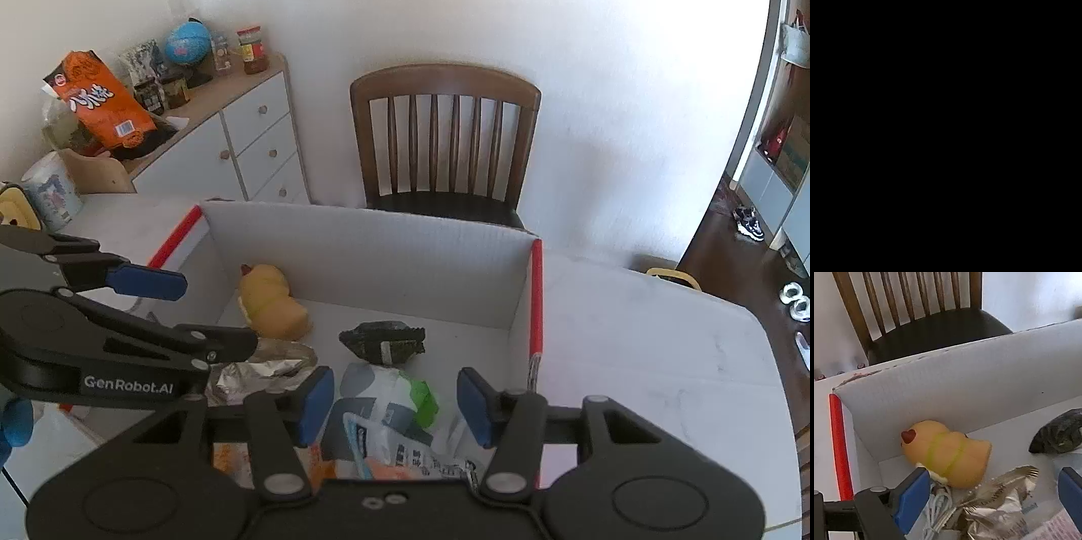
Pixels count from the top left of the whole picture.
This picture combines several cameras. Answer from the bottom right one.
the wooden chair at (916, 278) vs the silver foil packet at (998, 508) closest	silver foil packet
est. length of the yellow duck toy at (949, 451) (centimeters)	7
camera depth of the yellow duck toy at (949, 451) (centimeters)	24
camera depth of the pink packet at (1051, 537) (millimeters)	179
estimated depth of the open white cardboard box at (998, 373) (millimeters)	257
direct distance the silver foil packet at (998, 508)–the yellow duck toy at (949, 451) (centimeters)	6
